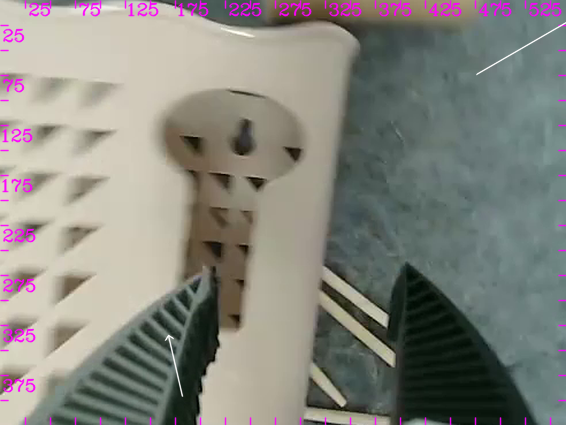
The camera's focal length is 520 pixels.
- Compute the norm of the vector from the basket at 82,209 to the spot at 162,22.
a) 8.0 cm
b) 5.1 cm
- a)
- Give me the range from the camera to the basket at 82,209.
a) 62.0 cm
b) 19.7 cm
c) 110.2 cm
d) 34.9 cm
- b)
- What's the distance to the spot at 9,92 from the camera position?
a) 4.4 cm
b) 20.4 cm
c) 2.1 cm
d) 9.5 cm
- b)
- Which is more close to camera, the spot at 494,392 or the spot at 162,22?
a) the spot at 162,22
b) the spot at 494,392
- b)
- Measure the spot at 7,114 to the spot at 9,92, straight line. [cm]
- 0.9 cm.
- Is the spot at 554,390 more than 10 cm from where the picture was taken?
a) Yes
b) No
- a)
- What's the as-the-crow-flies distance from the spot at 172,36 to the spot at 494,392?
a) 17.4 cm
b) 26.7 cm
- a)
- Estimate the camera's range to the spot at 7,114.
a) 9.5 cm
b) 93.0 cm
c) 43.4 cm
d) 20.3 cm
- d)
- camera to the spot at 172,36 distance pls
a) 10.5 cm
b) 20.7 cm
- b)
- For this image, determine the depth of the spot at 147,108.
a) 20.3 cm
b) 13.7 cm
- a)
